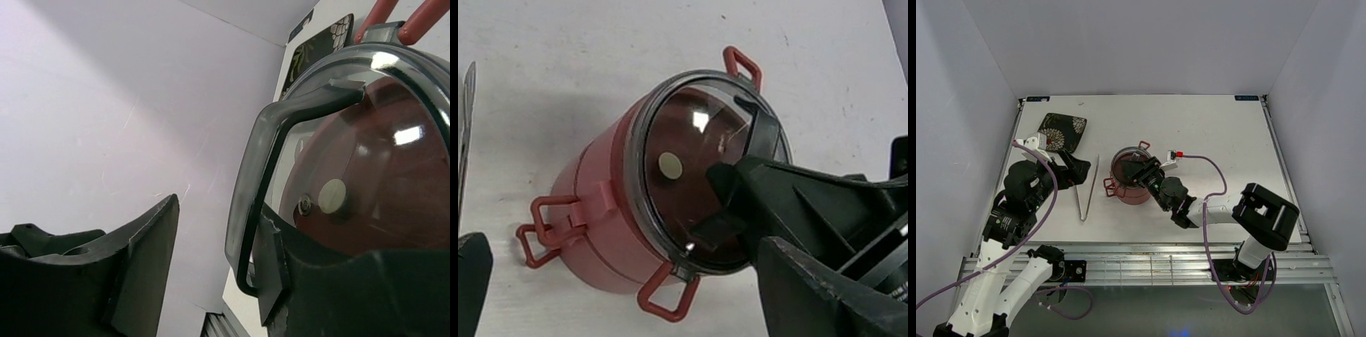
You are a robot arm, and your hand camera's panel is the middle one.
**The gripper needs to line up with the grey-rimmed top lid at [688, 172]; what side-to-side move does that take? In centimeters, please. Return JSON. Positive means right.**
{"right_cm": 4.0}

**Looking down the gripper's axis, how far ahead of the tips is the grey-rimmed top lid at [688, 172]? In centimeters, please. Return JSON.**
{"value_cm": 15.5}

